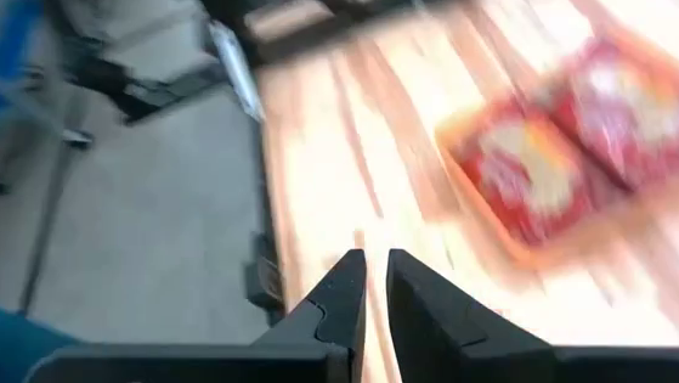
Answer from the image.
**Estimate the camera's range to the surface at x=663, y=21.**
Approx. 52.3 cm

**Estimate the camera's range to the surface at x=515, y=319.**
Approx. 38.5 cm

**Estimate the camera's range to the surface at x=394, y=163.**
Approx. 53.7 cm

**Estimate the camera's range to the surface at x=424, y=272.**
Approx. 8.9 cm

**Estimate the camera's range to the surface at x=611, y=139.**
Approx. 41.2 cm

